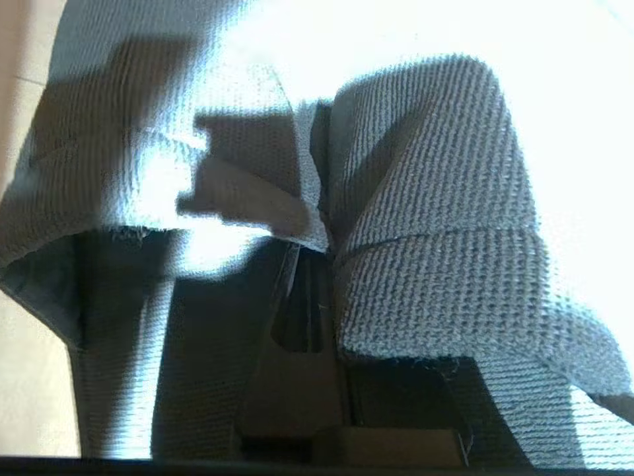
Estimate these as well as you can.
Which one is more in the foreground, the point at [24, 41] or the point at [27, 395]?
the point at [24, 41]
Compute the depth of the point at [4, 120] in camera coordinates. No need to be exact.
405 mm
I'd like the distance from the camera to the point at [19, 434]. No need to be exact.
461 mm
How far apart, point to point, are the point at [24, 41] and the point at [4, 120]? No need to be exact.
79 mm
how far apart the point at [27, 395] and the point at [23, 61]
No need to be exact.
356 mm
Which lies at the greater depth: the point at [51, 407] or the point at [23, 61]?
the point at [51, 407]
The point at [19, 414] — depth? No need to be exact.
458 mm
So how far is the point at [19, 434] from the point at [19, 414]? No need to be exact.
25 mm
